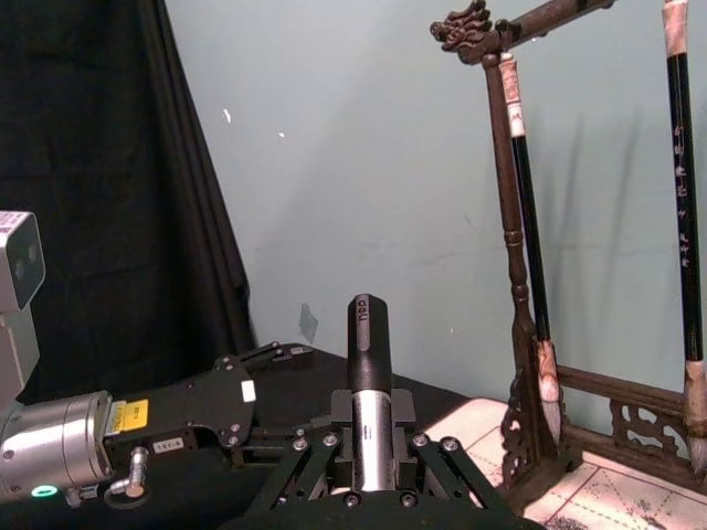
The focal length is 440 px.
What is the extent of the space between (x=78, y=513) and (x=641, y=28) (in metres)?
0.629

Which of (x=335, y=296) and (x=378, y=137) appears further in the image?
(x=335, y=296)

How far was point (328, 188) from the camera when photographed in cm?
64.3

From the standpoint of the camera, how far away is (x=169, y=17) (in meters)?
0.900

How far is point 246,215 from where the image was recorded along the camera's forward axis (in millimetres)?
871

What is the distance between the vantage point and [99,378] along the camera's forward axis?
79.5 cm

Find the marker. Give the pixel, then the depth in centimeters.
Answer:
(367,332), 17.3 centimeters

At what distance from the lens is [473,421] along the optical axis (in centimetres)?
45.5

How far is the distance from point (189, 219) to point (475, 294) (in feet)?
2.006

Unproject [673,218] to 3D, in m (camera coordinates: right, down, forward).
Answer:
(0.238, -0.035, 0.319)

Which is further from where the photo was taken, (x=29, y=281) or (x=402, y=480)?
(x=29, y=281)

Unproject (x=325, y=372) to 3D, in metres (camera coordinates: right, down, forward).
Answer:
(-0.039, 0.165, 0.669)

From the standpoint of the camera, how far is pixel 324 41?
57.1 centimetres

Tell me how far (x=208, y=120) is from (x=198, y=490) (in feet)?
2.363

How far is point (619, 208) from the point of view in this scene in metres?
0.346

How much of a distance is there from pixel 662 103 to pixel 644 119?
0.047 ft

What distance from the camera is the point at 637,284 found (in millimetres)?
349

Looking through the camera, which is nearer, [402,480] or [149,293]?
[402,480]
